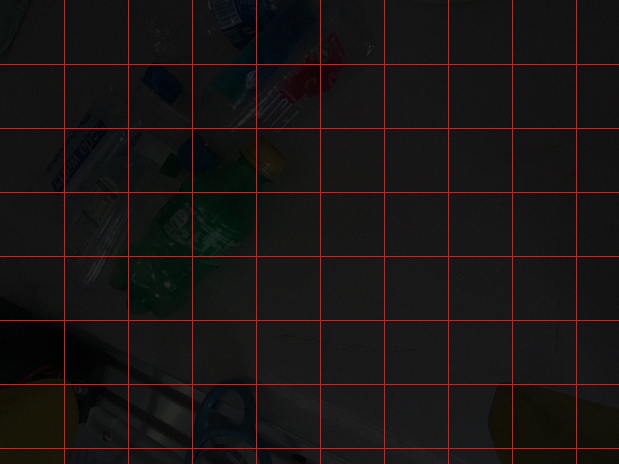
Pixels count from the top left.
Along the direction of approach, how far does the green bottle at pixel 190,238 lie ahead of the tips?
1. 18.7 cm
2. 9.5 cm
1

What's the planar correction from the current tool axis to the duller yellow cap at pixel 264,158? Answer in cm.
1.2 cm to the left and 0.4 cm up

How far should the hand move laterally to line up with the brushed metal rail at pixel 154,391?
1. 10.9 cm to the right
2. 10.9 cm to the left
2

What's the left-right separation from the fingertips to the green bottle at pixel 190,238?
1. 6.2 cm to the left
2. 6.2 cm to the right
1

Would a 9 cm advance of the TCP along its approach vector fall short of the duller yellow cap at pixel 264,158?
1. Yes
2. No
1

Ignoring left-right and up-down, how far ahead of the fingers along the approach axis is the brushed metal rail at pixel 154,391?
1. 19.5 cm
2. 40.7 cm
1

